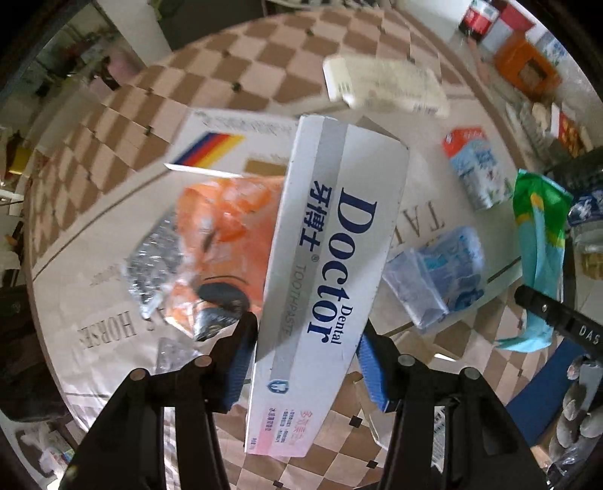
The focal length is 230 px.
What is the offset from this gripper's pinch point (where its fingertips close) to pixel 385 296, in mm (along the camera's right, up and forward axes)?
(85, -8, 91)

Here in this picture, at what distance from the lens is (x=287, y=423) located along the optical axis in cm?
11.9

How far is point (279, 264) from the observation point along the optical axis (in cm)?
9.8

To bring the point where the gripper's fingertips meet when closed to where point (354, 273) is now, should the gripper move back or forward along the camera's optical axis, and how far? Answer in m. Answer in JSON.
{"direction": "back", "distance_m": 0.031}

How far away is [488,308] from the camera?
0.711 ft

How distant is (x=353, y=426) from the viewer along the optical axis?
0.226 m

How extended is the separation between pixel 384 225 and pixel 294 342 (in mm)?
69

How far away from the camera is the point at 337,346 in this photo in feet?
0.352

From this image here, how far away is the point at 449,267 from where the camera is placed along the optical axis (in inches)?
8.36

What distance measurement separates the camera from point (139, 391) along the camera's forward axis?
6.0 cm

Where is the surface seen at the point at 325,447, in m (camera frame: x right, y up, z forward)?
(0.031, -0.259, 0.226)

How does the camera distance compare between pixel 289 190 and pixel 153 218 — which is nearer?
pixel 289 190

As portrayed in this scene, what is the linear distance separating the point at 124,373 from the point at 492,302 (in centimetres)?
53.6

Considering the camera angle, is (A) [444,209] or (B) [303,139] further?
(A) [444,209]

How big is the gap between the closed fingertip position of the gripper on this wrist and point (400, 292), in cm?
13.5

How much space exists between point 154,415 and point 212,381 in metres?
0.030

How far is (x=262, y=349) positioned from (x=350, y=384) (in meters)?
0.179

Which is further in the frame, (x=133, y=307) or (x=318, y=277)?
(x=133, y=307)

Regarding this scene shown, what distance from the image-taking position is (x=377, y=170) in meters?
0.090

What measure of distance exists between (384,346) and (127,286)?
1.049 feet

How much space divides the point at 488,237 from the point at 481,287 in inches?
2.53

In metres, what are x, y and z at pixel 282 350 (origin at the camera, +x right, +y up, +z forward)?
(-0.010, -0.047, 0.106)

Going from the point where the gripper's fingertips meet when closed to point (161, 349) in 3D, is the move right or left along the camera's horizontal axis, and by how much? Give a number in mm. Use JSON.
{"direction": "left", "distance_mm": 184}

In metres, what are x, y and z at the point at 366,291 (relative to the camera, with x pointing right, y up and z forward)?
(0.029, -0.017, 0.102)

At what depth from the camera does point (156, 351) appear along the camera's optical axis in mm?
238
